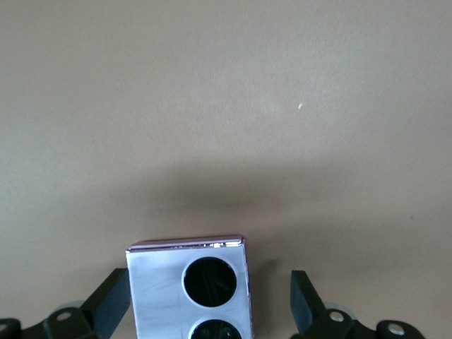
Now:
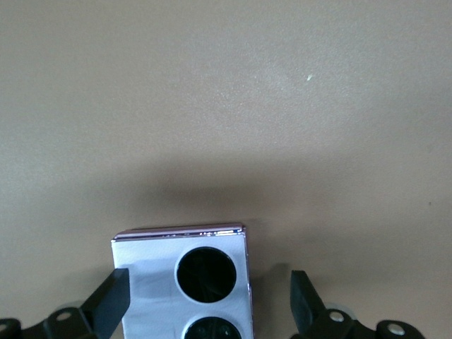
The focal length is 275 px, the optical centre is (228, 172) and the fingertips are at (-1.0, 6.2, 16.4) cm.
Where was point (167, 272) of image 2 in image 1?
[175, 279]
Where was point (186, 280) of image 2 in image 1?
[192, 286]
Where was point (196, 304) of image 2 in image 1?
[201, 308]
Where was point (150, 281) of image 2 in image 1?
[160, 287]
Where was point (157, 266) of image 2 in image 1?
[166, 274]
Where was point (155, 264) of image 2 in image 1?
[164, 272]
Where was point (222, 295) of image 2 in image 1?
[224, 300]
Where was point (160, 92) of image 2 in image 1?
[168, 119]
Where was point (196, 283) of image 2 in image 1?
[201, 289]
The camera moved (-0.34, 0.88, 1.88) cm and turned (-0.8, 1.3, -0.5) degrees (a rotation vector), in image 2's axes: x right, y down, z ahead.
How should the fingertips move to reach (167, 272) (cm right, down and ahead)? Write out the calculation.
Match in image 1: (175, 279)
Lens distortion: small
Without the rotation = (175, 279) rotated by (0.8, -1.3, 0.5) degrees = (168, 275)
Disparity in y = 275 - 272 = 3 px, too small to triangulate
Depth ~ 14.8 cm
Right of the camera = (x - centre x) * depth / focal length = (167 - 228) * 14.8 / 275 = -3.3 cm
Down from the camera = (y - centre y) * depth / focal length = (272 - 172) * 14.8 / 275 = 5.4 cm
Offset = (right, down, depth) - fingertips = (-3.3, 5.4, 14.8) - (-1.0, 6.2, 16.4) = (-2.3, -0.8, -1.6) cm
Would the fingertips close on that exact spot? maybe
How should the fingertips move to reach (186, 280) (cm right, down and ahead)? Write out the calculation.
Match in image 1: (192, 286)
Lens distortion: small
Without the rotation = (192, 286) rotated by (0.8, -1.3, 0.5) degrees = (185, 282)
Disparity in y = 282 - 280 = 2 px, too small to triangulate
Depth ~ 14.7 cm
Right of the camera = (x - centre x) * depth / focal length = (186 - 228) * 14.7 / 275 = -2.2 cm
Down from the camera = (y - centre y) * depth / focal length = (280 - 172) * 14.7 / 275 = 5.8 cm
Offset = (right, down, depth) - fingertips = (-2.2, 5.8, 14.7) - (-1.0, 6.2, 16.4) = (-1.2, -0.4, -1.7) cm
Would the fingertips close on that exact spot? yes
